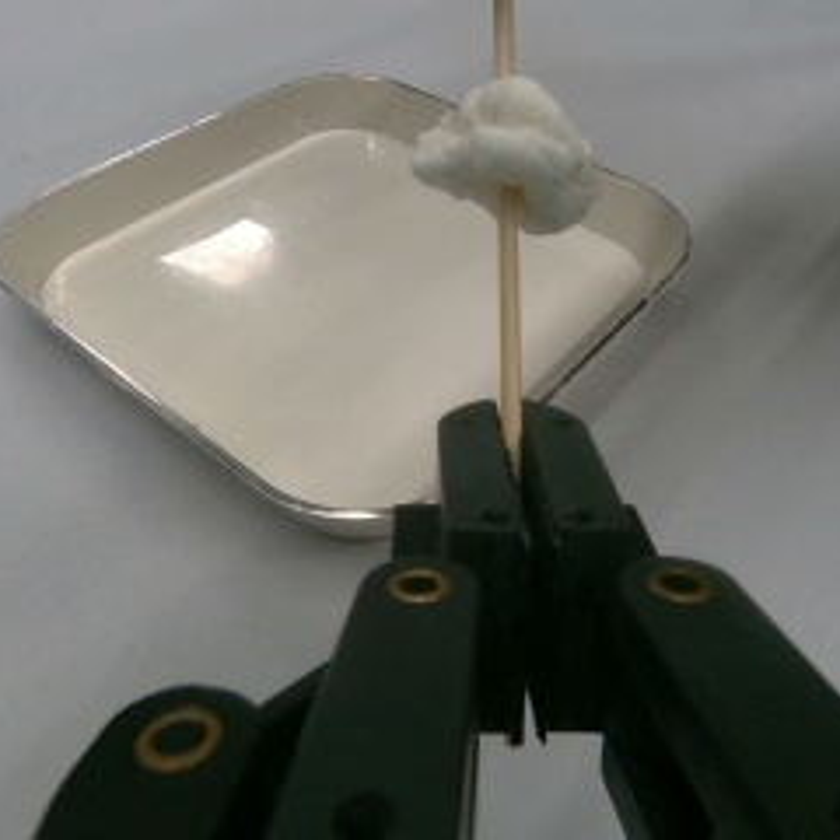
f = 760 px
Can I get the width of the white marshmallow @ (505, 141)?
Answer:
Approx. 2.1 cm.
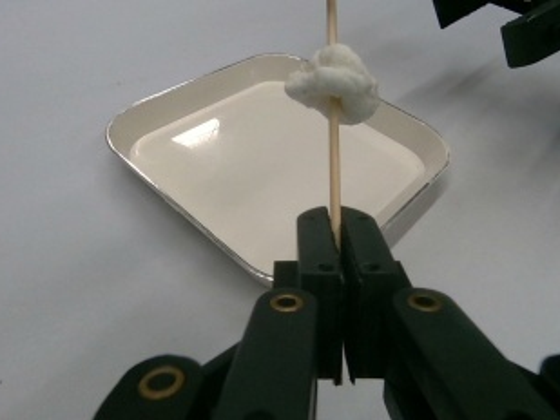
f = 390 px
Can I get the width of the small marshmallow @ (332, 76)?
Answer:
Approx. 2.6 cm.
